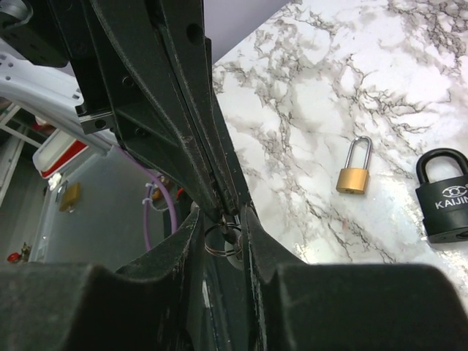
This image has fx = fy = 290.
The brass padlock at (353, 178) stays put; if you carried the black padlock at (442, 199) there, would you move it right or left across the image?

Left.

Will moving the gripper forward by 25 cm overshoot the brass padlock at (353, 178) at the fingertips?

Yes.

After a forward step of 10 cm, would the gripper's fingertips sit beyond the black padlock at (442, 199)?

Yes.

